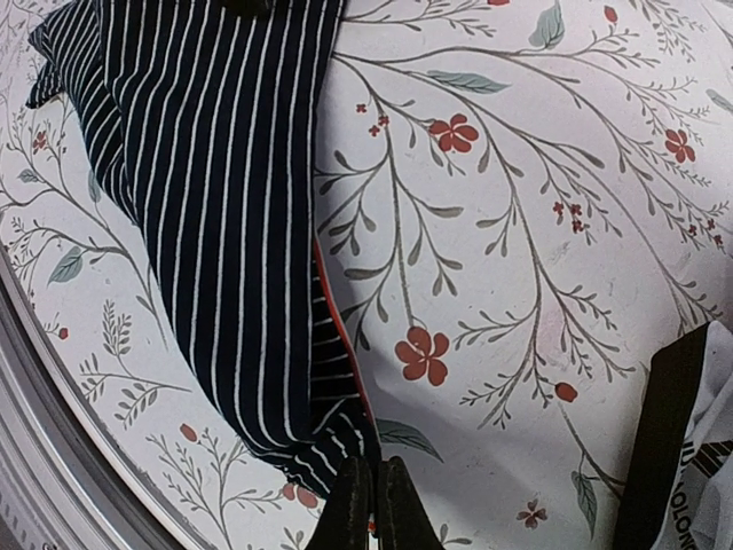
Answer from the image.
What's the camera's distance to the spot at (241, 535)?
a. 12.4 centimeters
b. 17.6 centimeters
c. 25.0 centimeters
a. 12.4 centimeters
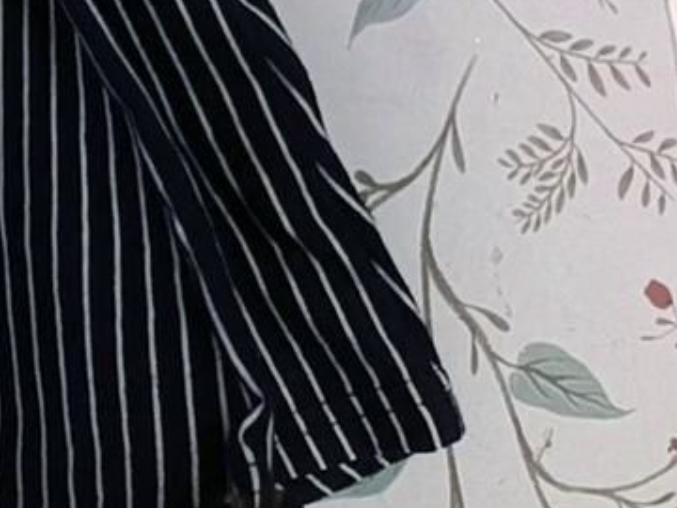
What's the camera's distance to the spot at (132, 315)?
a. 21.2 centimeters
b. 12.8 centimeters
b. 12.8 centimeters
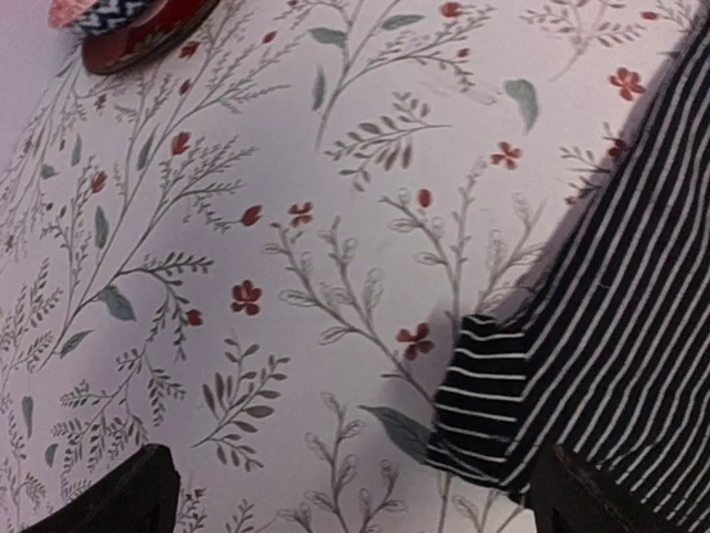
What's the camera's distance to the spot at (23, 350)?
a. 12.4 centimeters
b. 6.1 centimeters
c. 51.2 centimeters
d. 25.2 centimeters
d. 25.2 centimeters
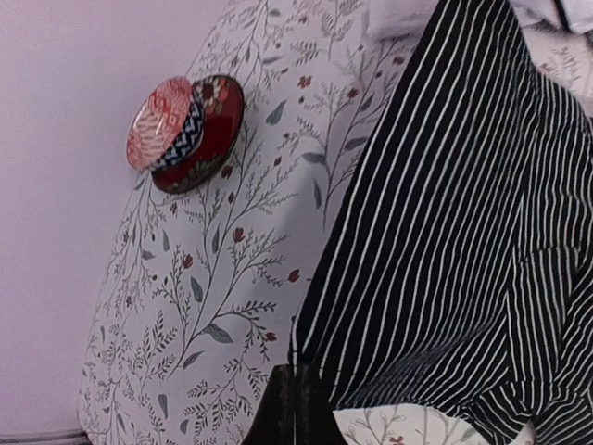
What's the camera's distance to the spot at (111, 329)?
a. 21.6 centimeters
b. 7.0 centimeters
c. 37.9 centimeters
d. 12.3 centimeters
c. 37.9 centimeters
